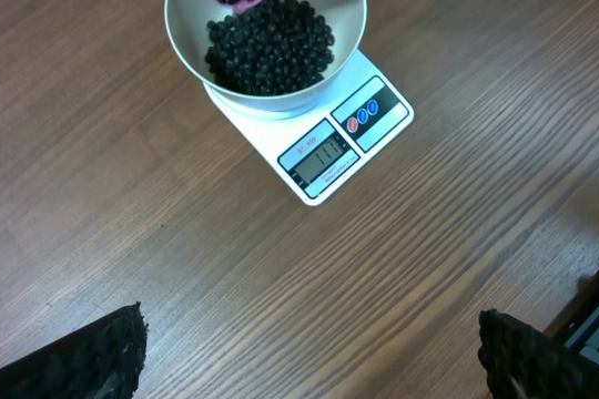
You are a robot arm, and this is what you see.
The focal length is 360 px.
side-to-side offset of the bowl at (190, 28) from fingertips
A: right by 119mm
B: left by 119mm
-> B: left by 119mm
Am I, at my fingertips, closer than 500mm to the white scale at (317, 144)?
A: Yes
B: No
-> A: Yes
100mm forward along the gripper axis — would that still leave it short of the bowl?
A: No
B: Yes
-> B: Yes
Based on the hand-eye camera, up or down to aim at the bowl?
A: down
B: up
-> B: up
